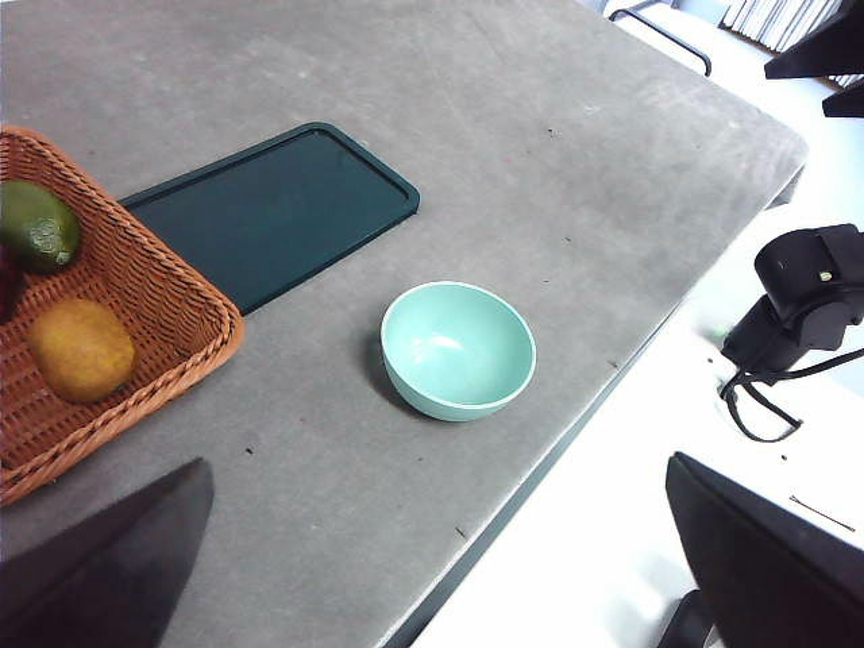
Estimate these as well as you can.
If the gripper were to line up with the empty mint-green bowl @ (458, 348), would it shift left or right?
right
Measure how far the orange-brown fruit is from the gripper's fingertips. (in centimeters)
35.5 centimetres
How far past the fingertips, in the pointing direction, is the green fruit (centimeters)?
33.2 centimetres
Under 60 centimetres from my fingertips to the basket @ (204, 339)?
yes
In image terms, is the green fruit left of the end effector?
yes
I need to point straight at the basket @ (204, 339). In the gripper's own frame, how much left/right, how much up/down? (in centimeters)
left 16.8 centimetres, then down 9.0 centimetres
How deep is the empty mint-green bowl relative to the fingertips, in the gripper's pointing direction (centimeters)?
37.4 centimetres
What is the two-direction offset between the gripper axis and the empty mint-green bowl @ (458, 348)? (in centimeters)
right 1.2 centimetres, then down 13.0 centimetres
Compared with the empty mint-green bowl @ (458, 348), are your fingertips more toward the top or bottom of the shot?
bottom
